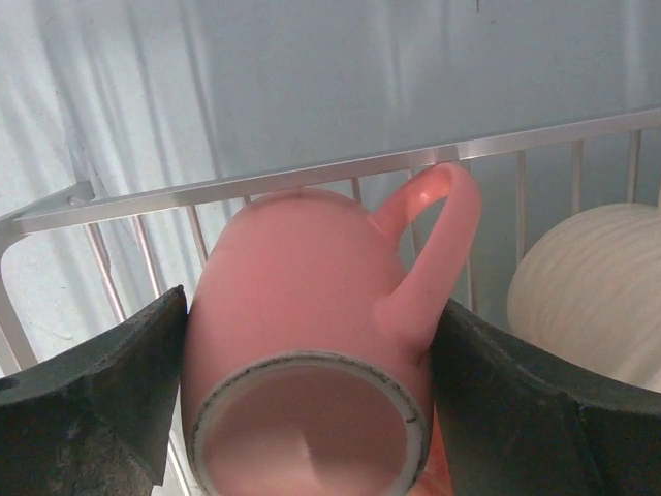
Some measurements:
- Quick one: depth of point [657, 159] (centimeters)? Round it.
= 24
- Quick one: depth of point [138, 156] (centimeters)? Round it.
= 22
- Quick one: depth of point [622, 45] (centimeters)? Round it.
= 22
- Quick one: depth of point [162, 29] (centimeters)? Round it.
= 20
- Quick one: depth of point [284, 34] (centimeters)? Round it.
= 21
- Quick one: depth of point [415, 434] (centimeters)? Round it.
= 10
